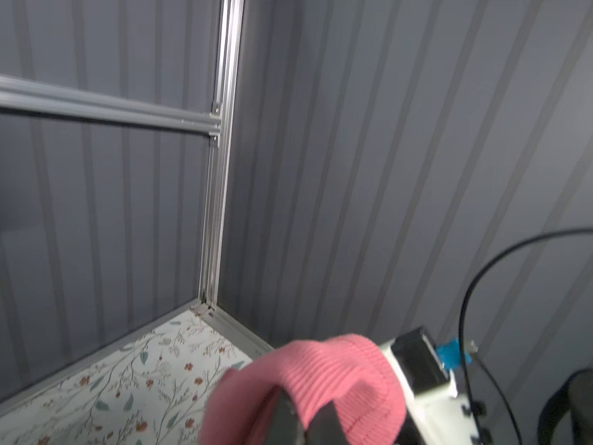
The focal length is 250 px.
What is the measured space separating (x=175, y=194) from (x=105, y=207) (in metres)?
0.135

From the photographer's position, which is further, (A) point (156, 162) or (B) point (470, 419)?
(A) point (156, 162)

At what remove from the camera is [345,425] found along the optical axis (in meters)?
0.079

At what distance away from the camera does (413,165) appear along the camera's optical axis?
0.401 meters

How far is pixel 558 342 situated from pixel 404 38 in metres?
0.473

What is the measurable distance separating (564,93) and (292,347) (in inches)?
17.21

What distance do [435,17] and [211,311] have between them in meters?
0.757

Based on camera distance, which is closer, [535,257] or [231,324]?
[535,257]

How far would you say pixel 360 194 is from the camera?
45.7 cm

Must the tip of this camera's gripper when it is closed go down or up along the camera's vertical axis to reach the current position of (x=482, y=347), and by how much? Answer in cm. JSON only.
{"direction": "down", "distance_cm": 14.2}

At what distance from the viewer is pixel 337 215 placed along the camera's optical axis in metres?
0.491

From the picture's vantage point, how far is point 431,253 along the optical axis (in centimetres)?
41.3

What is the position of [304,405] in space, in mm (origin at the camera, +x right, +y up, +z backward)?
(2, -46, -67)

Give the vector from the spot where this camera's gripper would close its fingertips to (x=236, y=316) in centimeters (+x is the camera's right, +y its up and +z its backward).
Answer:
(-17.3, -20.2, -63.0)

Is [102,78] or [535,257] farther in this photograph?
[102,78]

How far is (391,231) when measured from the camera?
44.1cm

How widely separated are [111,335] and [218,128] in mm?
491

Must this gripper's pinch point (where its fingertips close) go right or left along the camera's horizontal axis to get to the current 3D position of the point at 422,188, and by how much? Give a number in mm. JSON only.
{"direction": "right", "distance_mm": 204}

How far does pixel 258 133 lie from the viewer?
0.553 metres

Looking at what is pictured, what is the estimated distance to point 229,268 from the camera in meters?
0.700

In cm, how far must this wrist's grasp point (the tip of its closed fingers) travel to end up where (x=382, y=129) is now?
40.1

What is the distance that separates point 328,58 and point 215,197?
1.293ft

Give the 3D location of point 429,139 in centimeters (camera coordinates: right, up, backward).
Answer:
(20.7, 12.0, -38.2)

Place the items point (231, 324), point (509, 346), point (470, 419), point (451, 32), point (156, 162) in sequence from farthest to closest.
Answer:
point (231, 324)
point (156, 162)
point (509, 346)
point (451, 32)
point (470, 419)

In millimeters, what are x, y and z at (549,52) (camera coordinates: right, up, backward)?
(311, 195, -297)

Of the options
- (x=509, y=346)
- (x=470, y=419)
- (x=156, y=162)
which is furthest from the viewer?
(x=156, y=162)

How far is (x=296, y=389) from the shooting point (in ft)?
0.226
